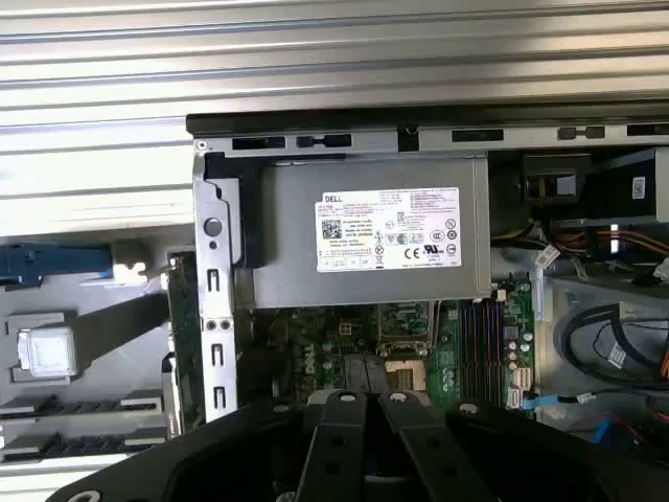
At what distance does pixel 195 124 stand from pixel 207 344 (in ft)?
0.363

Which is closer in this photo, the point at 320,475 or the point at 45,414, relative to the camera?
the point at 320,475

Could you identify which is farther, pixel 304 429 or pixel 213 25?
pixel 213 25

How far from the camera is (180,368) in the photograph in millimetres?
305

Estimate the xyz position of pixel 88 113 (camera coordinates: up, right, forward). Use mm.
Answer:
(129, -224, 371)

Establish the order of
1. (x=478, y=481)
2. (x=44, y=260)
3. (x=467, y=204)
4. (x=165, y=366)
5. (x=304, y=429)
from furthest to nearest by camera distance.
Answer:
(x=165, y=366)
(x=44, y=260)
(x=467, y=204)
(x=304, y=429)
(x=478, y=481)

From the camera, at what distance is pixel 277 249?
22.3 centimetres

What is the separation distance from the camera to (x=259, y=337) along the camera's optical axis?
29.7 centimetres

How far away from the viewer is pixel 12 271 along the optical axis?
0.234 meters

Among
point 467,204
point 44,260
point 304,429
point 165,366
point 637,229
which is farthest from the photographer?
point 637,229

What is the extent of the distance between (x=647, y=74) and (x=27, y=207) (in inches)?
22.69

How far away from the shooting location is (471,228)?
0.224 metres

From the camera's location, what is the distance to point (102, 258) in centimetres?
32.9

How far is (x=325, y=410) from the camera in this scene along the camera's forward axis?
0.356 ft

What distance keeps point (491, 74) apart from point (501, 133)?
0.195 m

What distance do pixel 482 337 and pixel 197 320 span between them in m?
0.247

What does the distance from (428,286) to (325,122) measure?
102 millimetres

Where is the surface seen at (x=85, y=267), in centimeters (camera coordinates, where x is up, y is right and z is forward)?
(-0.8, -18.7, 30.7)

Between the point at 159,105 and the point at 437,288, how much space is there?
0.989 feet

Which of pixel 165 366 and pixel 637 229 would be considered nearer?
pixel 165 366

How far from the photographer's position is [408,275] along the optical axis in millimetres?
225

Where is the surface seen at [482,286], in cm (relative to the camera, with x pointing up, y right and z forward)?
(-1.6, 8.0, 22.5)

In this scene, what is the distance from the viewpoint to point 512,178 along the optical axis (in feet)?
1.226
